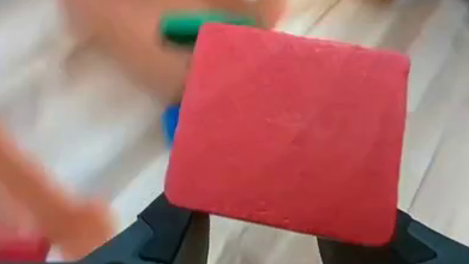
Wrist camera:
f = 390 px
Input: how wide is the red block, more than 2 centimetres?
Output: Yes
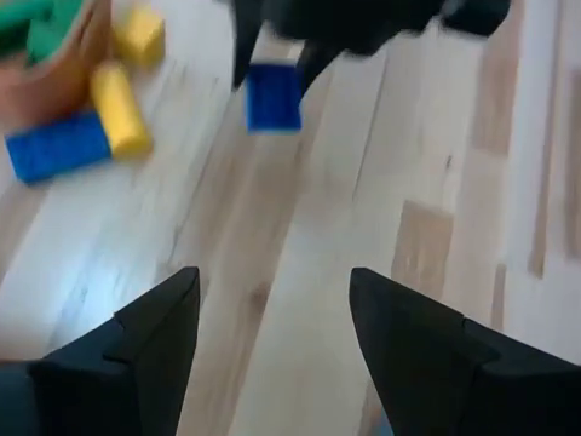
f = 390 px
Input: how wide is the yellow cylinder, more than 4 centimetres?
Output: No
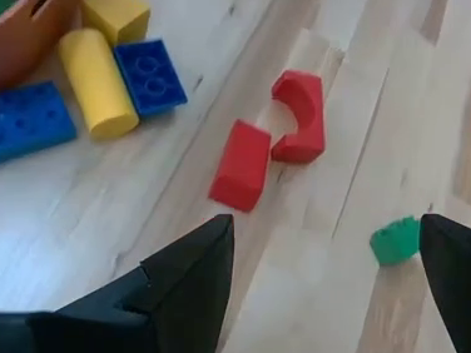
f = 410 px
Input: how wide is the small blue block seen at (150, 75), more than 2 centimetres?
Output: Yes
